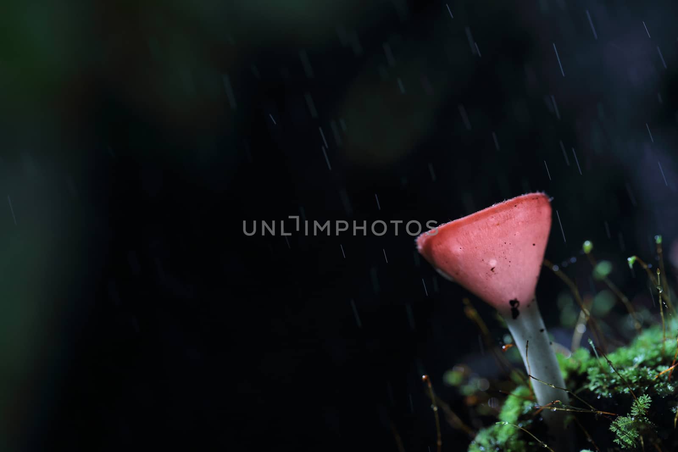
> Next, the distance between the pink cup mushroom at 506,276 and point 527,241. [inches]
0.3 in
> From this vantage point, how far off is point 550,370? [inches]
3.2 in
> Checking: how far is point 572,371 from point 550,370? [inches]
0.7 in
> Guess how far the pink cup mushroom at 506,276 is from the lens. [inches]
3.1 in
